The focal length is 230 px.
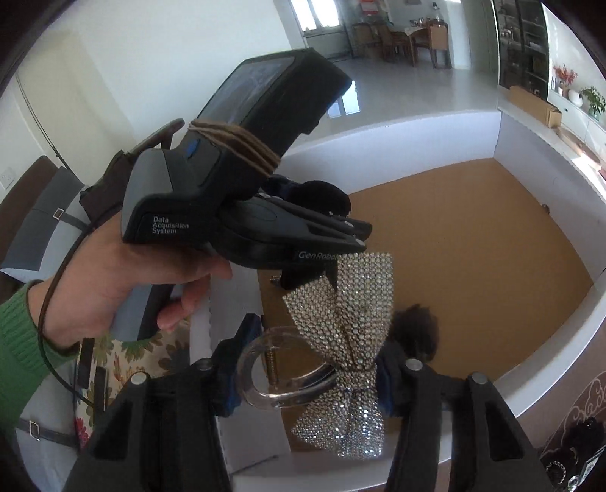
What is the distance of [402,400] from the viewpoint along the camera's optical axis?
0.066 m

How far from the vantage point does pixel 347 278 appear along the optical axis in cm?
9.5

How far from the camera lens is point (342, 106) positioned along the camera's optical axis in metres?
1.863

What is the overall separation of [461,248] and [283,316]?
8.65 inches

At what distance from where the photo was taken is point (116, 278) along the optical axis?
8.6cm

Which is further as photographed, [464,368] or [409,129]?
[409,129]

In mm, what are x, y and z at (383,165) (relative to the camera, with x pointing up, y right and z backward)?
(139, 112, -306)

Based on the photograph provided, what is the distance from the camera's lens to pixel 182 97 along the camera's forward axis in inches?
50.92

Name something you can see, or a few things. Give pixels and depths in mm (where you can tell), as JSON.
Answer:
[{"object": "patterned table", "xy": [576, 401]}, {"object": "rhinestone bow", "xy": [341, 314], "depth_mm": 90}]

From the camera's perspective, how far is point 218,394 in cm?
6.9

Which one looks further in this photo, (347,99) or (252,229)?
(347,99)

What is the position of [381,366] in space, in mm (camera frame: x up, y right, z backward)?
(-42, 29, -81)

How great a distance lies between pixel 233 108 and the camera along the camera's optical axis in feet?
0.279

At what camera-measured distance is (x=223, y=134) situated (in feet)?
0.271

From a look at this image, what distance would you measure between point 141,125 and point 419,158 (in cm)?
214.5

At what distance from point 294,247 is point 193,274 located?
55 millimetres
